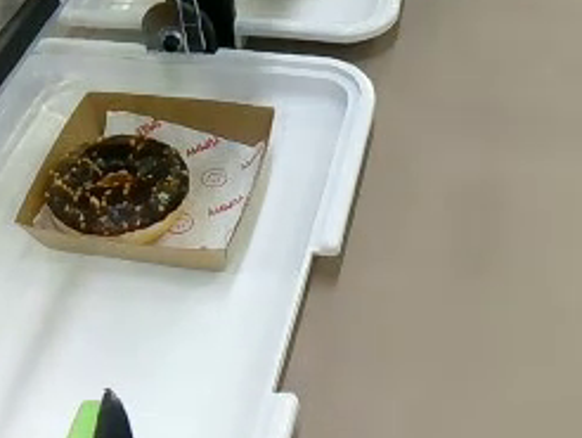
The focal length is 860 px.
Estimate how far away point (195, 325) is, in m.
0.490
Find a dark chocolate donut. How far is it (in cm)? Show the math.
Pixel: (114, 188)
Edge pixels: (50, 185), (188, 185)
Size in pixels = 188 − 50 = 138 px
Physical size ≈ 8.8 cm
Depth = focal length × physical size / size in pixels = 860 × 8.8 / 138 = 54.8 cm
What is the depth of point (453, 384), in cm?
45.7
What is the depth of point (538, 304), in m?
0.493
